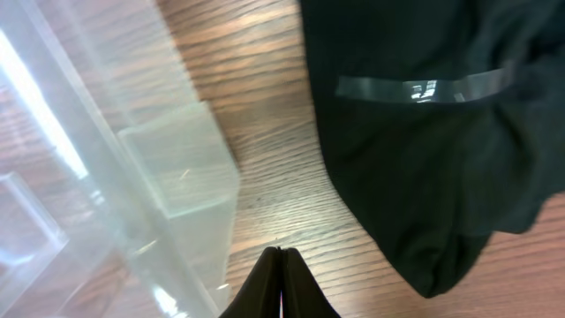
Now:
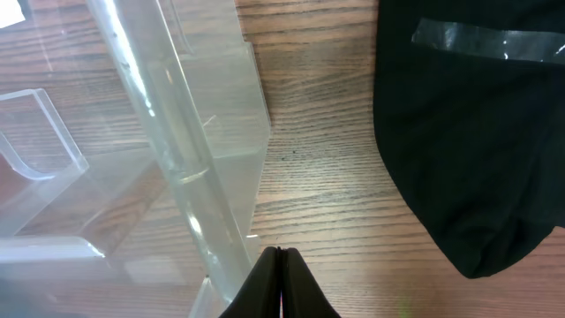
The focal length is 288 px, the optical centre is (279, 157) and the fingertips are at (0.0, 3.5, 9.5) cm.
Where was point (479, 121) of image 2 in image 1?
[406, 155]
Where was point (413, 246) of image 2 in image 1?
[387, 271]
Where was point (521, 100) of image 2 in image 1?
[433, 135]
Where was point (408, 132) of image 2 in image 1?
[352, 170]
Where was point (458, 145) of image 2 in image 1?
[394, 177]
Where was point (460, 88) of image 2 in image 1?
[385, 130]
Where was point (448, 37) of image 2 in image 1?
[365, 89]
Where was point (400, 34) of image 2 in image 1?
[327, 88]
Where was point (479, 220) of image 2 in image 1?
[423, 243]
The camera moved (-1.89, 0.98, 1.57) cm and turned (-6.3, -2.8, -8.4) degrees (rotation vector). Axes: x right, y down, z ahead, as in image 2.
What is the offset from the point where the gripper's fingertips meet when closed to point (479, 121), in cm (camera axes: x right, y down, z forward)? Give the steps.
Same point in image 1: (406, 155)
Lens distortion: small
Corrected for the turn = (406, 155) rotated by (6.3, 2.8, 8.4) degrees = (425, 143)
Shift in x = 425 - 479 = -54 px
Pixels from centre = 425 - 279 = 146 px
Depth = (focal length * move right - pixels from centre * move ahead) / shift = (288 * (-1.89) - 146 * 1.57) / (-54) = (-544.32 - 229.22) / (-54) = -773.54 / (-54) = 14.3 cm
Right of the camera: about 10.1 cm
Down from the camera: about -1.8 cm
From the fingertips = (right, down, depth) - fingertips = (10.1, -1.8, 14.3) - (0.0, 3.5, 9.5) = (10.1, -5.3, 4.8) cm
Between the fingers? no
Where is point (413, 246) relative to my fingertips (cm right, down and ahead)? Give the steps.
Same point in image 1: (387, 271)
Lens distortion: small
Corrected for the turn = (387, 271) rotated by (6.3, 2.8, 8.4) degrees = (383, 253)
Shift in x = 383 - 413 = -30 px
Pixels from centre = 383 - 279 = 104 px
Depth = (focal length * move right - pixels from centre * move ahead) / shift = (288 * (-1.89) - 104 * 1.57) / (-30) = (-544.32 - 163.28) / (-30) = -707.6 / (-30) = 23.6 cm
Right of the camera: about 11.1 cm
Down from the camera: about 7.4 cm
From the fingertips = (right, down, depth) - fingertips = (11.1, 7.4, 23.6) - (0.0, 3.5, 9.5) = (11.1, 3.9, 14.1) cm
Between the fingers? no
